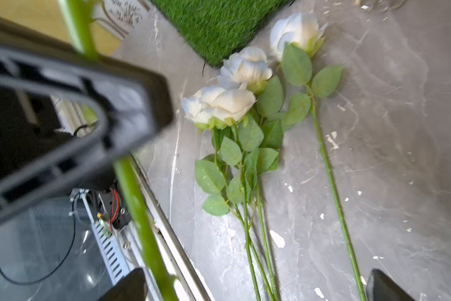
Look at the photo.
Question: how far sideways is the green stem seen at [313, 100] from the tool tip
Roughly is fine. Answer in a sentence.
Answer: Measured sideways from the fingers, the position of the green stem seen at [313, 100] is 3 inches to the right.

Question: Distance between end-effector fingertips and the flower seen at [245, 67]? Roughly is fine. Answer in a sentence.
Answer: The straight-line distance between the gripper tips and the flower seen at [245, 67] is 11 inches.

Question: The green stem seen at [313, 100] — how far ahead of the fingertips along the approach axis? Roughly is fine. Answer in a sentence.
Answer: The approach-axis offset between the TCP and the green stem seen at [313, 100] is 10 inches.

